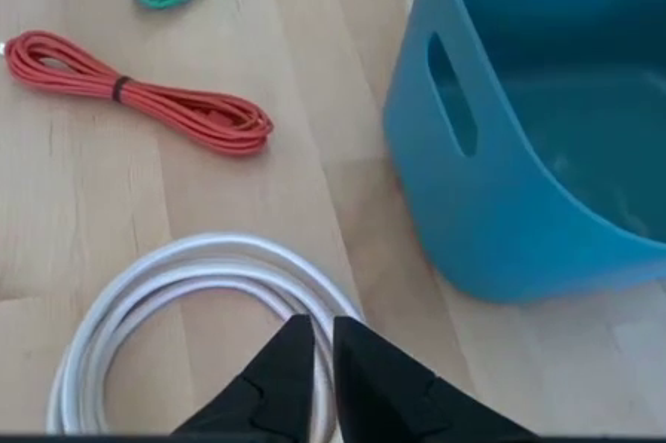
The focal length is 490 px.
Please state the horizontal and vertical adjustment that aligns the gripper's axis with the coil at (106, 345). Report lengths in centimetres. Reply in plain English. -> Go 9.0 centimeters to the left and 6.1 centimeters down.
Depth of the coil at (106, 345) from the viewer in centimetres? Reply in plain English. -> About 21.9 centimeters from the camera.
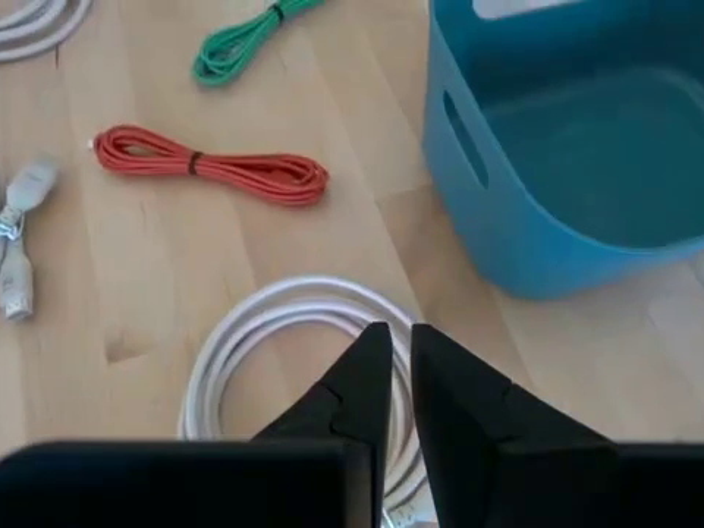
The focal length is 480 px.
Please state the horizontal and vertical adjustment that aligns the gripper's axis with the blue plastic bin at (596, 132). Report lengths in centimetres. Reply in plain English. -> Go 16.4 centimeters to the right and 2.2 centimeters up.
Depth of the blue plastic bin at (596, 132) from the viewer in centimetres? Reply in plain English. -> About 35.2 centimeters from the camera.
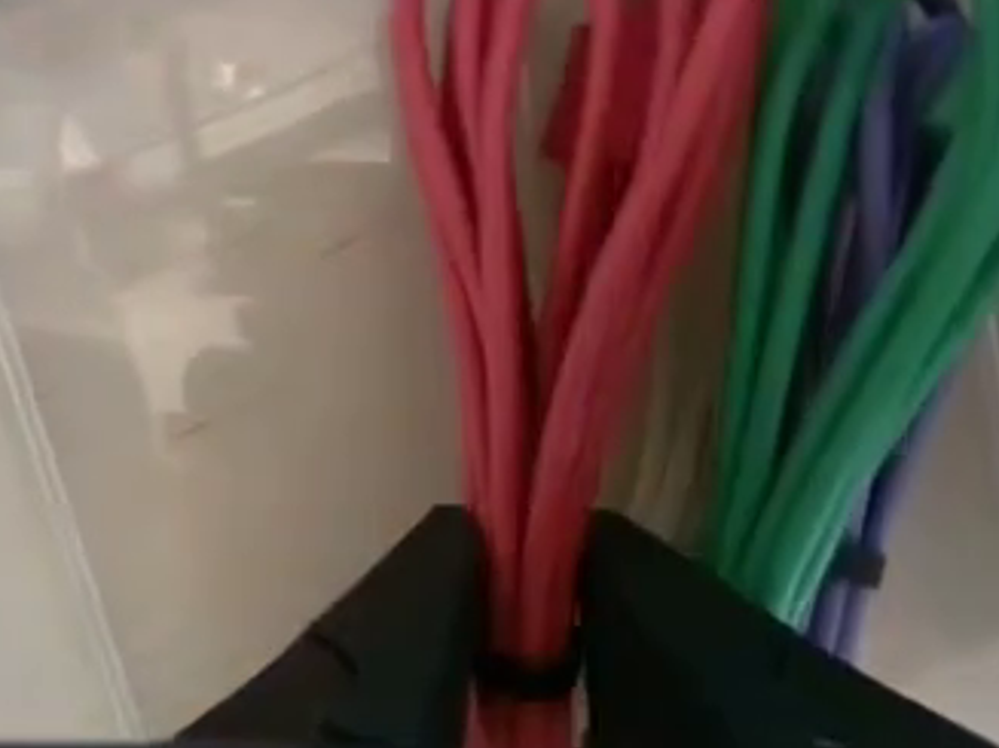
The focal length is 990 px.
Please state the horizontal and vertical adjustment that aligns the gripper's axis with the tub at (145, 343). Report lengths in centimetres. Reply in plain English. -> Go 4.2 centimeters to the left and 2.1 centimeters up.
Depth of the tub at (145, 343) from the viewer in centimetres? Reply in plain English. -> About 11.1 centimeters from the camera.
